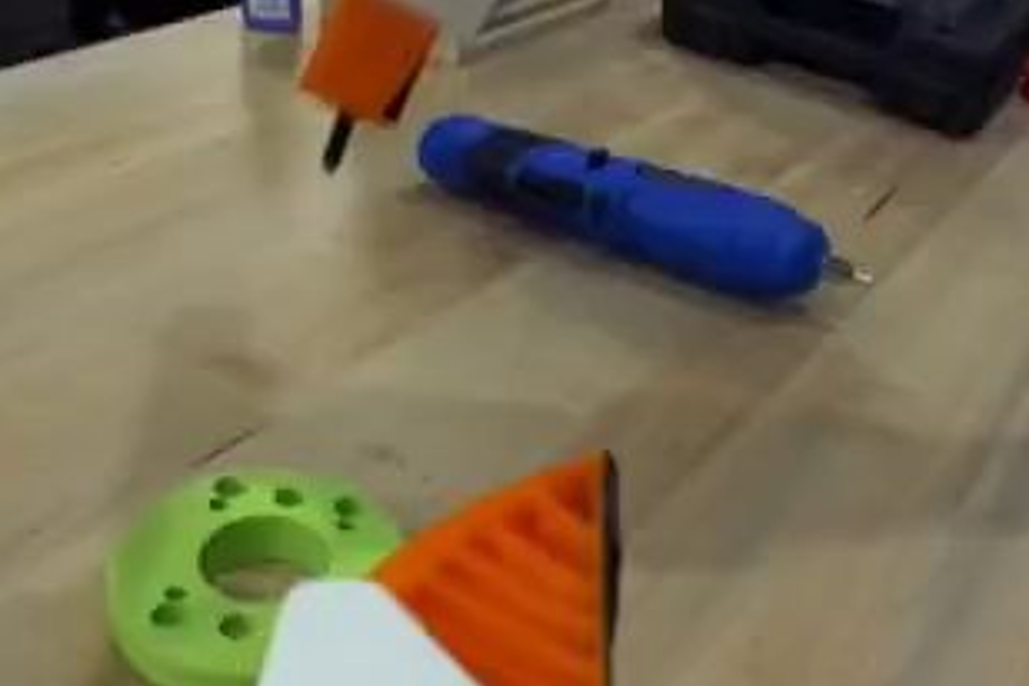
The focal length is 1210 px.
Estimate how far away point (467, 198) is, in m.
0.617
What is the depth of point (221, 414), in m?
0.448
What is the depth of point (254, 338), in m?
0.491
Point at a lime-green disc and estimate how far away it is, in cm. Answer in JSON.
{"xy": [258, 524], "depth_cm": 37.9}
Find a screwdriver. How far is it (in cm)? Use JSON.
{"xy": [717, 234], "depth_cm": 55.3}
